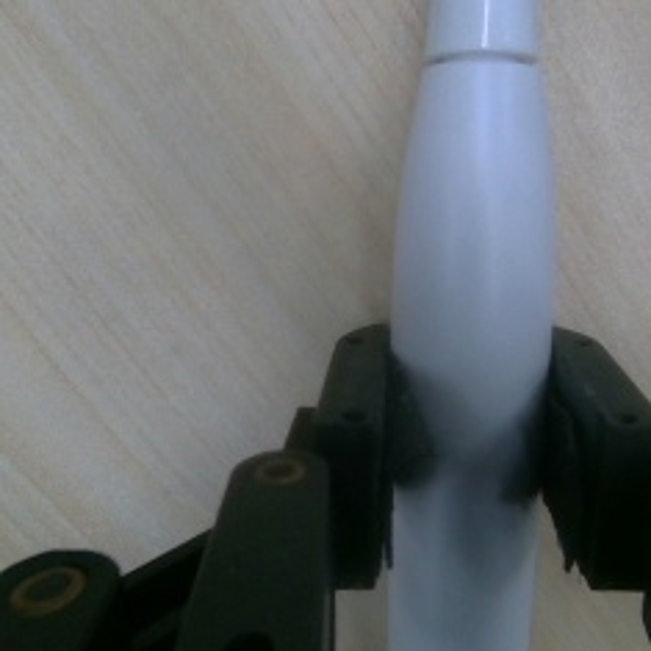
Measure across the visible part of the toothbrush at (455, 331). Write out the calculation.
Physical span ≈ 2.2 cm
Opposite edges: (391, 331), (549, 333)
Apparent span = √((549 - 391)² + (333 - 331)²) = 158 px
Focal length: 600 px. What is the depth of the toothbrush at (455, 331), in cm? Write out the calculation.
Depth = focal length · physical span / apparent span = 600 · 2.2 / 158 = 8.4 cm
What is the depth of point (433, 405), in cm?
8.3
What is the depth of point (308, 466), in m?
0.069
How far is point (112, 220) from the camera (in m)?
0.106
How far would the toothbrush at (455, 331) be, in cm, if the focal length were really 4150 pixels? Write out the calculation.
Depth = focal length · physical span / apparent span = 4150 · 2.2 / 158 = 57.8 cm
